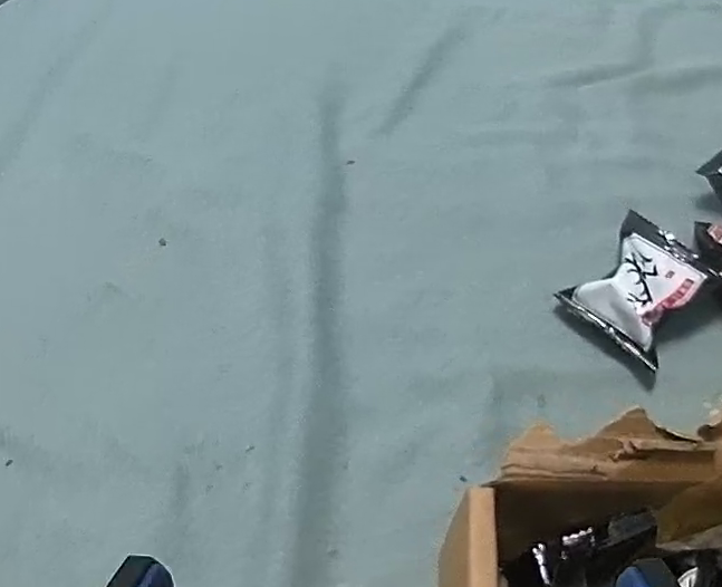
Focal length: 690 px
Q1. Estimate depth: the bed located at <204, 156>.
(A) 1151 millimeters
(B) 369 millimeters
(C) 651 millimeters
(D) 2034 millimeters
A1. B

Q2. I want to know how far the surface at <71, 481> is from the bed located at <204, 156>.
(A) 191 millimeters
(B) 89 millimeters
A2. A

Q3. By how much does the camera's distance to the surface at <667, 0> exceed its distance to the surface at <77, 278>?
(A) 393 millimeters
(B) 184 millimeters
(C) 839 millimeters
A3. B

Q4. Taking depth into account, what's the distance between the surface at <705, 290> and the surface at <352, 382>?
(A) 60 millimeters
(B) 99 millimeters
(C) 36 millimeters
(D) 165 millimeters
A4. D

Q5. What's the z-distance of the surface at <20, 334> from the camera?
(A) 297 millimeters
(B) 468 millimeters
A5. A

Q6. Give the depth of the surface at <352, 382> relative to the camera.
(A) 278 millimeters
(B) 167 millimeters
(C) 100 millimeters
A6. A

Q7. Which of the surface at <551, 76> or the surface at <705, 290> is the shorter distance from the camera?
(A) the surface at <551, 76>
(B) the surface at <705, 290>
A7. B

